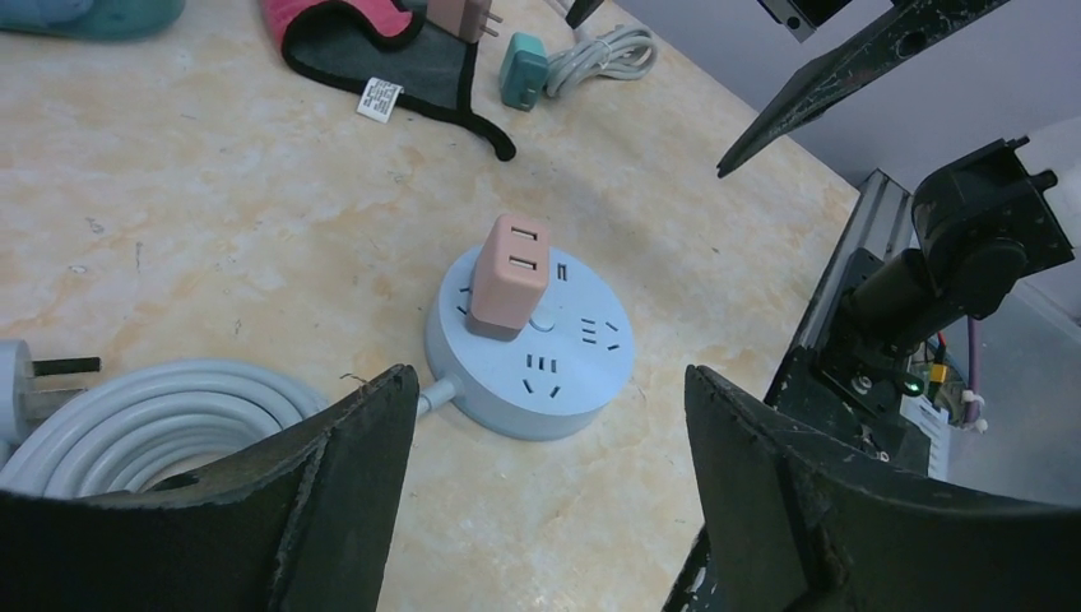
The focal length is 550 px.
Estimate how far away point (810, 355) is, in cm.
40.0
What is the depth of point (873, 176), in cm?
65.8
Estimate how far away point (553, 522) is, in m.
0.255
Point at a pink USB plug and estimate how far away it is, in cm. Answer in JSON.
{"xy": [511, 262], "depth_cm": 23.9}
